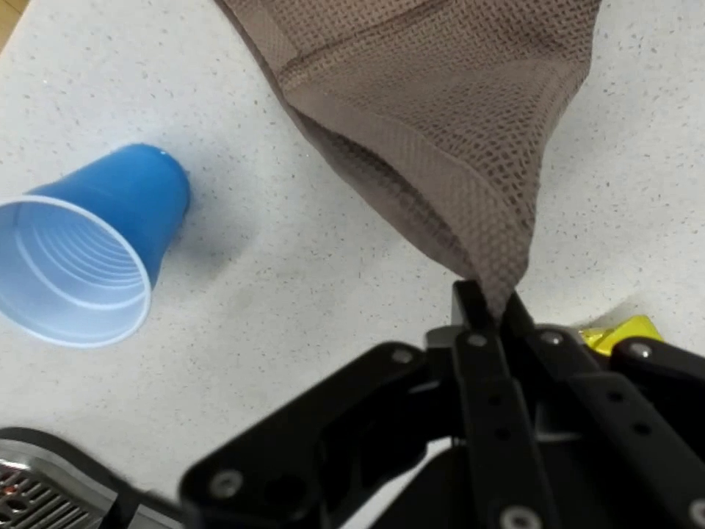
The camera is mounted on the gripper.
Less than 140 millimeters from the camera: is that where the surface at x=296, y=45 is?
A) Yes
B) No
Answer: B
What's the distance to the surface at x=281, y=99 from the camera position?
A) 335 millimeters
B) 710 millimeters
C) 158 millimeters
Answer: A
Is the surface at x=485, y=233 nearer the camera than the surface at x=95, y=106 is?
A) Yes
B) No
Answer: A
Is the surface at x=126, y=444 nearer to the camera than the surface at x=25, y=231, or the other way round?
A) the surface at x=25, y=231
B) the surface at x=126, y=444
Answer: A
